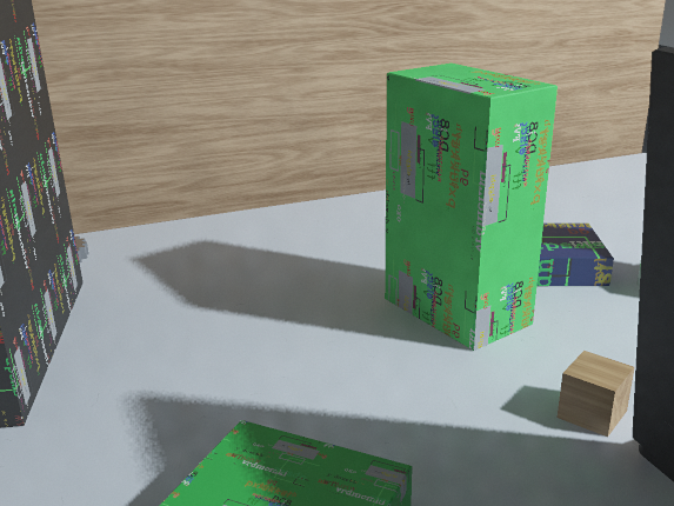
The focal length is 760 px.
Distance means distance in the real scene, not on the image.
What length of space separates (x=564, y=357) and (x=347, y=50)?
472 mm

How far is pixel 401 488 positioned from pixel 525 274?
23.2 cm

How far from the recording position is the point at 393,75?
1.733ft

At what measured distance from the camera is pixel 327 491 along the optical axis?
13.66 inches

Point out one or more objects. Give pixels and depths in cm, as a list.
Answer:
- block [595,392]: 43.4 cm
- box [466,198]: 49.8 cm

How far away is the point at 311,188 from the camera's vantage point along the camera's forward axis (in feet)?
2.964

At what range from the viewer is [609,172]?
89.2 cm

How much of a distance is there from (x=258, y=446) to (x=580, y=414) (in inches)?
7.74

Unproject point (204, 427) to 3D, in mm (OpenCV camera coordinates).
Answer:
(-79, 105, 459)

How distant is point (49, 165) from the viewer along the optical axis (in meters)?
0.569

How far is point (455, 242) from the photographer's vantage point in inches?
20.37

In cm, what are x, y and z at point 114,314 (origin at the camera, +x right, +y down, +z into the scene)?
(-16.9, 4.7, 59.3)

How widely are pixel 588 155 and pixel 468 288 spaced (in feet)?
1.963

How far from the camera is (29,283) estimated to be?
1.636 ft

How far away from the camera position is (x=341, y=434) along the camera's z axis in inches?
17.67
